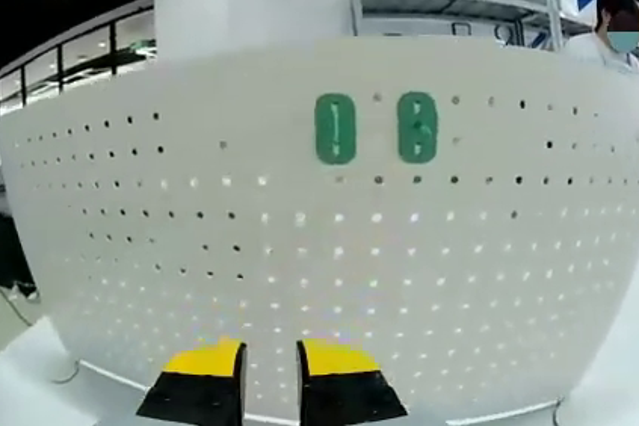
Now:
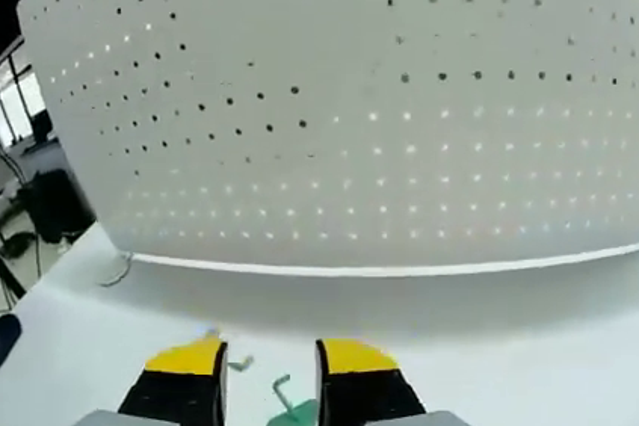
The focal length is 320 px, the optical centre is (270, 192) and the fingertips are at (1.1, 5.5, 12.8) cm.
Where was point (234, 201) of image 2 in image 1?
[175, 325]
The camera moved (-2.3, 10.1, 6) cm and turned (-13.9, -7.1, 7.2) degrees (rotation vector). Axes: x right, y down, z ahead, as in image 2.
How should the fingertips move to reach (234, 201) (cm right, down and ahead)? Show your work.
Same point in image 1: (175, 325)
Lens distortion: too large to triangulate
Depth by eye: about 28.6 cm
Right of the camera = (x - centre x) * depth / focal length = (234 - 270) * 28.6 / 320 = -3.2 cm
Down from the camera = (y - centre y) * depth / focal length = (201 - 192) * 28.6 / 320 = 0.8 cm
Offset = (right, down, depth) - fingertips = (-3.2, 0.8, 28.6) - (1.1, 5.5, 12.8) = (-4.3, -4.7, 15.8) cm
Between the fingers? no
